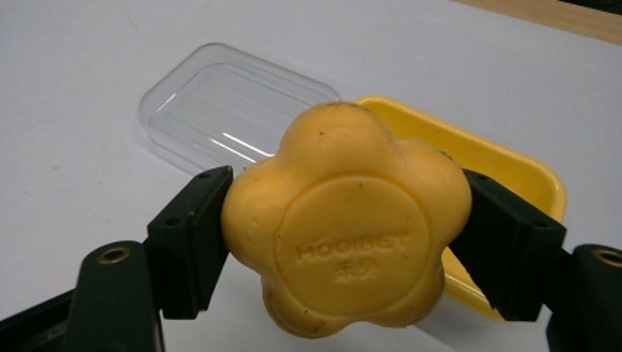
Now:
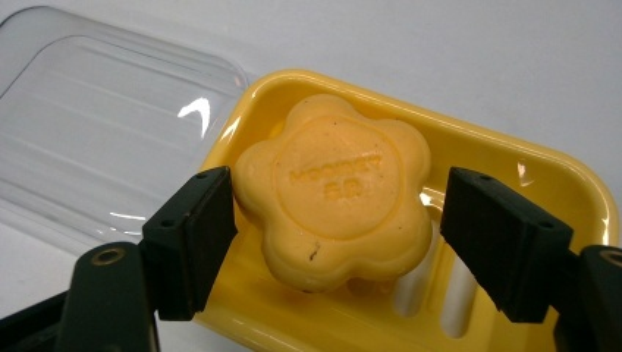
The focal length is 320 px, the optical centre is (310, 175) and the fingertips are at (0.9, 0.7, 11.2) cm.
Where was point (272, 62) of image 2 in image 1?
[360, 91]
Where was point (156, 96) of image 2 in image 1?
[275, 105]
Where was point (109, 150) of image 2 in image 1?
[241, 131]
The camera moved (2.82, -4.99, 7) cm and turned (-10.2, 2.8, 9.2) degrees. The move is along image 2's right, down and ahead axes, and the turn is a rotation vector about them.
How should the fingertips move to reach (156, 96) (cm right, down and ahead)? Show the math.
In image 1: (275, 105)
Lens distortion: small
Corrected for the turn = (275, 105) rotated by (10.2, -2.8, -9.2) degrees = (240, 50)
Parallax in x = 240 - 156 = 84 px
Pixels from centre = 240 - 310 = -70 px
Depth = (focal length × move right - pixels from centre × move ahead) / parallax = (320 × 2.82 - (-70) × 7) / 84 = (902.4 - (-490)) / 84 = 1392.4 / 84 = 16.6 cm
Right of the camera = (x - centre x) × depth / focal length = (156 - 310) × 16.6 / 320 = -8.0 cm
Down from the camera = (y - centre y) × depth / focal length = (96 - 175) × 16.6 / 320 = -4.1 cm
From the fingertips = (right, down, depth) - fingertips = (-8.0, -4.1, 16.6) - (0.9, 0.7, 11.2) = (-8.9, -4.8, 5.4) cm
Between the fingers? no
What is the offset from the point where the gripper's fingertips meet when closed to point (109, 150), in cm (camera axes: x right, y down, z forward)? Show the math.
In image 1: (241, 131)
Lens distortion: small
Corrected for the turn = (241, 131) rotated by (10.2, -2.8, -9.2) degrees = (210, 84)
Parallax in x = 210 - 109 = 101 px
Pixels from centre = 210 - 310 = -100 px
Depth = (focal length × move right - pixels from centre × move ahead) / parallax = (320 × 2.82 - (-100) × 7) / 101 = (902.4 - (-700)) / 101 = 1602.4 / 101 = 15.9 cm
Right of the camera = (x - centre x) × depth / focal length = (109 - 310) × 15.9 / 320 = -10.0 cm
Down from the camera = (y - centre y) × depth / focal length = (150 - 175) × 15.9 / 320 = -1.2 cm
From the fingertips = (right, down, depth) - fingertips = (-10.0, -1.2, 15.9) - (0.9, 0.7, 11.2) = (-10.9, -1.9, 4.7) cm
Between the fingers? no
